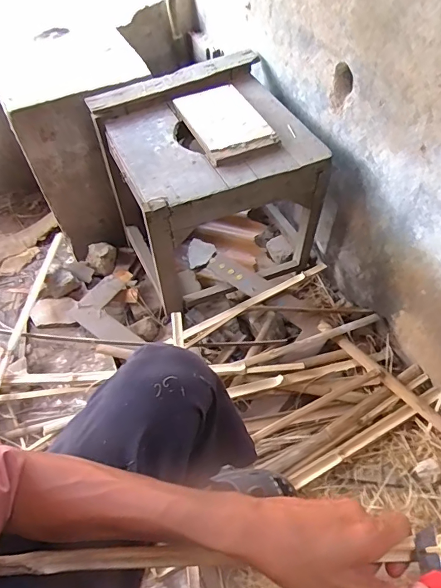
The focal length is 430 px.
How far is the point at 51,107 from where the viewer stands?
40.56 inches

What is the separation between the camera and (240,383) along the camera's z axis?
1.002 meters

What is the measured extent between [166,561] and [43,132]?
3.380 feet

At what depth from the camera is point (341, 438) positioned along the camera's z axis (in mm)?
953

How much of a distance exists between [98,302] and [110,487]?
842 millimetres

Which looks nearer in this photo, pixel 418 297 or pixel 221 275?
pixel 418 297

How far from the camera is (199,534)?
0.328 m

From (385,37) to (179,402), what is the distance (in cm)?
72.3

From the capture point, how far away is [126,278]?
1.204 metres

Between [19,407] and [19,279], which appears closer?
[19,407]

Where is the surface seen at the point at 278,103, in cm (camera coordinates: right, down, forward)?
(14.2, -47.0, 105.5)

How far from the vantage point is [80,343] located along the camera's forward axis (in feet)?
3.656

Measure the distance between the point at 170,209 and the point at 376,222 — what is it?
469 mm

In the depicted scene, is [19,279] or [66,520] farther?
[19,279]

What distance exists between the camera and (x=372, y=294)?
3.582 ft

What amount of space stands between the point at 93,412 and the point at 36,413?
680 millimetres

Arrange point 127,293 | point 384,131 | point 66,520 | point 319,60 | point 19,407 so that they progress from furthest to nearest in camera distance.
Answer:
1. point 127,293
2. point 19,407
3. point 319,60
4. point 384,131
5. point 66,520

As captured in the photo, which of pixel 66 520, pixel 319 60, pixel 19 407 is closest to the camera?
pixel 66 520

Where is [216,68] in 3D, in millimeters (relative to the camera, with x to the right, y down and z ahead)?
(-9, -575, 1089)

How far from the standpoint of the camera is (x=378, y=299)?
1.083 metres

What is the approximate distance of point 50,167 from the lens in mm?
1172

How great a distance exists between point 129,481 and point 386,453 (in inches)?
29.15

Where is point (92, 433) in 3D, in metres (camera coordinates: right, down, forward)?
(-0.133, 0.145, 0.444)
